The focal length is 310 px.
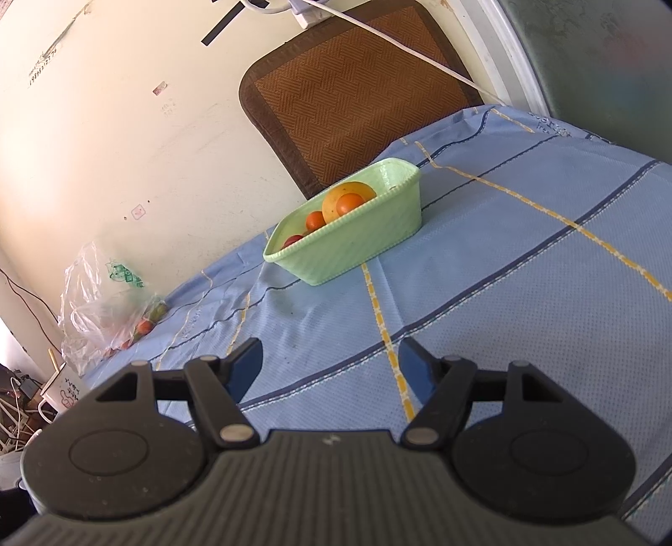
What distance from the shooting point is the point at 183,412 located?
237 millimetres

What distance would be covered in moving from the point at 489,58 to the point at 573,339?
1.800 feet

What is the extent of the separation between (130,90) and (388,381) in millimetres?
662

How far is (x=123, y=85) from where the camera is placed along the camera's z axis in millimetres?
446

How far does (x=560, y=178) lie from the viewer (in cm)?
21.8

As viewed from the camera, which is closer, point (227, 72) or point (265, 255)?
point (265, 255)

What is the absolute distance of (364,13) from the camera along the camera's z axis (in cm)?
40.0

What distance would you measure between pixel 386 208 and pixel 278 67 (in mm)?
356

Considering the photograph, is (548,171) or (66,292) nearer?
(548,171)

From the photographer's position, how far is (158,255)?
0.615 metres

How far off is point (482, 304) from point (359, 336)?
8.6cm

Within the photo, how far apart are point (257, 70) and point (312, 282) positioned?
1.257 feet

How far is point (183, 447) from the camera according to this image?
47 mm

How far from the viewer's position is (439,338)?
0.172m

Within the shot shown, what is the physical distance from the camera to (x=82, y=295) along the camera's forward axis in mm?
547

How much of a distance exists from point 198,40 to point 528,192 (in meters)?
0.580

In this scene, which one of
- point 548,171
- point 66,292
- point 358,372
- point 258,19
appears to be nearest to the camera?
point 358,372

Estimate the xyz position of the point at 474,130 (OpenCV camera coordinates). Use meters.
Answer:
(0.243, -0.229, 0.446)

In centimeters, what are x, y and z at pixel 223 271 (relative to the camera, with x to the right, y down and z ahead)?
(-20.5, 0.5, 59.1)

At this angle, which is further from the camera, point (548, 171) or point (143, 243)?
point (143, 243)

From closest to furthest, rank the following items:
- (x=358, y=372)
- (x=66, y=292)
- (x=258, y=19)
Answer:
1. (x=358, y=372)
2. (x=258, y=19)
3. (x=66, y=292)

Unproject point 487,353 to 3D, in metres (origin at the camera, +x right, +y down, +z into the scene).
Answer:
(0.083, 0.044, 0.144)

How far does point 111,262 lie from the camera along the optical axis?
0.587 m
